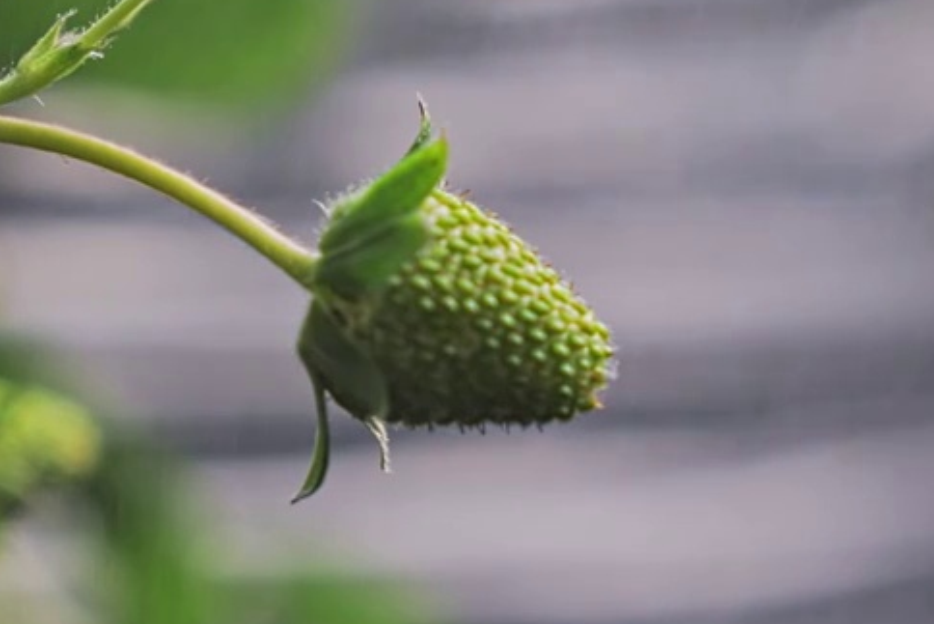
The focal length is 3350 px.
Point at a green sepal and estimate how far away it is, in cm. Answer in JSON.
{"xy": [338, 383], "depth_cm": 23.2}
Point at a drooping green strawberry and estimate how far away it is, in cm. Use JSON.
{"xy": [444, 315], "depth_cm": 23.0}
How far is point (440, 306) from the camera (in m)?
0.230
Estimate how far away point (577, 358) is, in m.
0.233
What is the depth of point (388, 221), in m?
0.230
